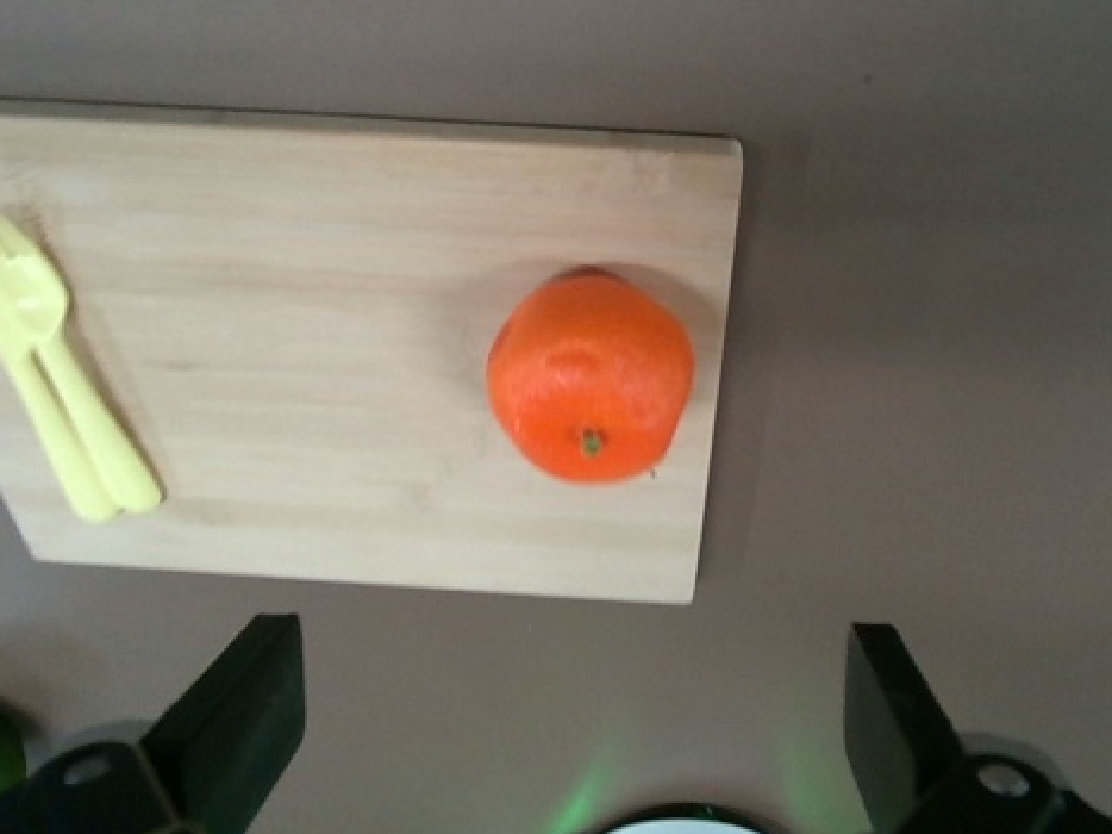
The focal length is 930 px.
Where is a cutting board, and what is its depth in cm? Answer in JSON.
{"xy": [296, 284], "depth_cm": 35.3}
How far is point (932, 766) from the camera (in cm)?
11.4
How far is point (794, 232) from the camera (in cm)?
34.8
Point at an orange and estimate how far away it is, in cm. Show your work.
Position in the image: (591, 361)
Endpoints: (545, 468), (635, 287)
Apparent span = sqrt((635 - 545)**2 + (468 - 287)**2) = 202 px
Actual span ~ 7.1 cm
Distance from the camera = focal length * actual span / apparent span = 930 * 7.1 / 202 = 32.7 cm
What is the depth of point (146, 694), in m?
0.541
